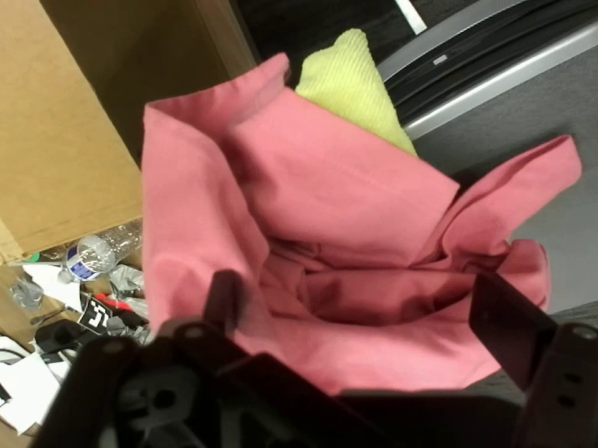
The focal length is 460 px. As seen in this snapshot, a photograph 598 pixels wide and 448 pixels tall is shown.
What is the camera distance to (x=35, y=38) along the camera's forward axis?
30.0 centimetres

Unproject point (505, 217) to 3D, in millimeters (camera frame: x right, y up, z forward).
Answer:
(92, 3, 212)

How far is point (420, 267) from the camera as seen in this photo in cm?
21.6

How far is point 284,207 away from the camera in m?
0.195

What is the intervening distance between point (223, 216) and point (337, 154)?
0.173 feet

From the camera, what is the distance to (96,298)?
78.6 centimetres

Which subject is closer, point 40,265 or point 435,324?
point 435,324

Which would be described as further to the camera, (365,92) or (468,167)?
(468,167)

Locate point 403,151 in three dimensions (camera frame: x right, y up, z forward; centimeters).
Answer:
(4.2, 2.9, 18.7)

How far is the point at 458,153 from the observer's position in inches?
8.42

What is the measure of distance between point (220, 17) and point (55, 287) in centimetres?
55.7

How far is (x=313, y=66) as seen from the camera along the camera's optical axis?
19.5 cm

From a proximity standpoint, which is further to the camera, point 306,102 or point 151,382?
point 306,102

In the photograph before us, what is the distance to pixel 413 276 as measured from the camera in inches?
8.32

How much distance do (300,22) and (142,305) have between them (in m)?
0.835

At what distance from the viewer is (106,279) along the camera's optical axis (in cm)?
75.7

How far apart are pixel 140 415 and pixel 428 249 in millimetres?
150

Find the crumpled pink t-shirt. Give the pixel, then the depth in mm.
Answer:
(348, 199), 192 mm
